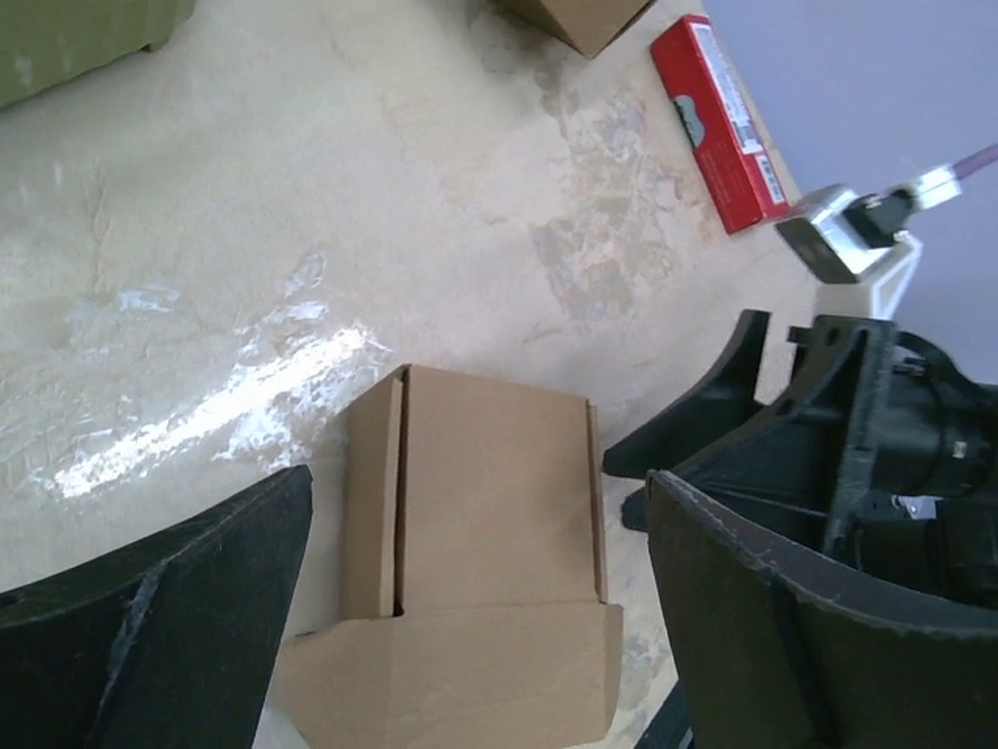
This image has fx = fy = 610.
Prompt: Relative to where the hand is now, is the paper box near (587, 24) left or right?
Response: For the paper box near (587, 24), it's right.

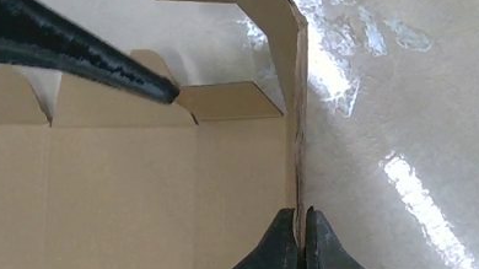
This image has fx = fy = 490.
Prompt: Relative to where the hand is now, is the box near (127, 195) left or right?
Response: For the box near (127, 195), it's left.

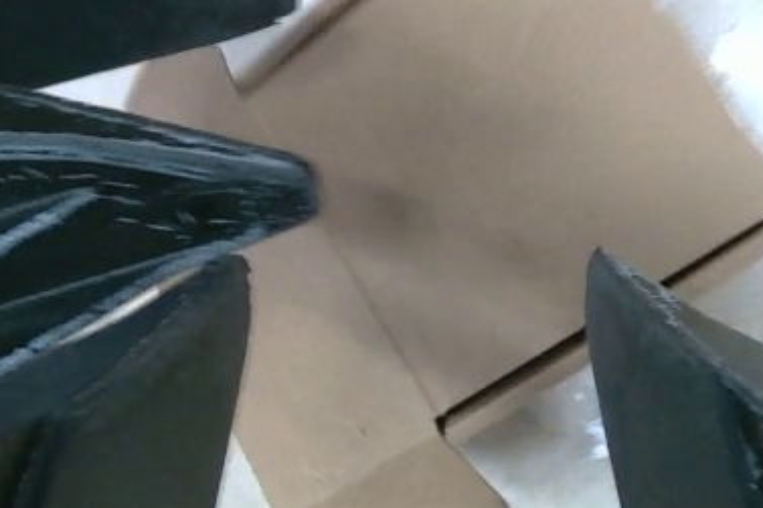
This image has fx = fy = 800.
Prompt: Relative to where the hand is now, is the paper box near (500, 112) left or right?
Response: For the paper box, it's right.

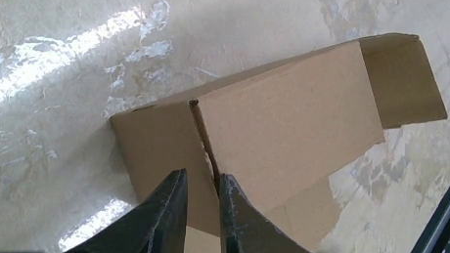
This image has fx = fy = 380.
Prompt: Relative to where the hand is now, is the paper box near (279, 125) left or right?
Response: For the paper box near (279, 125), it's right.

